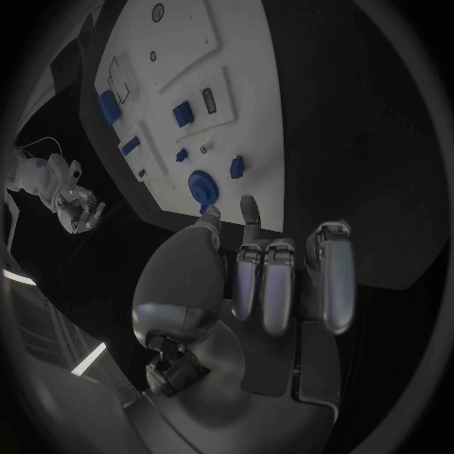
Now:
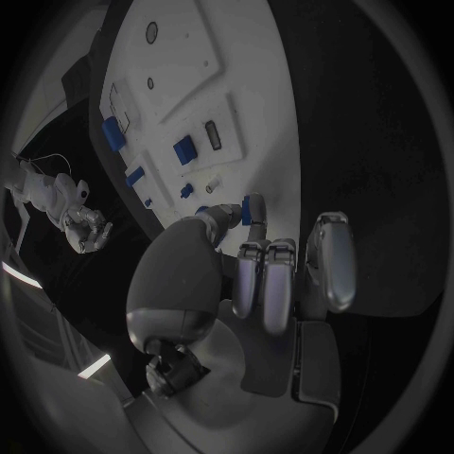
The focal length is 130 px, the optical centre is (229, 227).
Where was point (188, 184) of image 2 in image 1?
[183, 150]
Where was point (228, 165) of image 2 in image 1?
[221, 128]
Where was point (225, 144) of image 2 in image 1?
[219, 108]
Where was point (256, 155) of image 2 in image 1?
[246, 118]
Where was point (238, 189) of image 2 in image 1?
[230, 150]
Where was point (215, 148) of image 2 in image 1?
[210, 111]
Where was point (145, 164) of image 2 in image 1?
[141, 133]
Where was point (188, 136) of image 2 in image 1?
[186, 102]
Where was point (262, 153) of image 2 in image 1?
[251, 116]
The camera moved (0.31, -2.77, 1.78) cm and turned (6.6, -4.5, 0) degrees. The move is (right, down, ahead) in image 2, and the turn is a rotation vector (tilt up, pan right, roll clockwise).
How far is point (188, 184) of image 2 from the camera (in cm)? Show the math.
In image 1: (183, 150)
Lens distortion: too large to triangulate
Depth by eye ≈ 19.8 cm
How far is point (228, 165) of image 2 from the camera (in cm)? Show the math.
In image 1: (221, 128)
Lens distortion: too large to triangulate
Depth by eye ≈ 14.1 cm
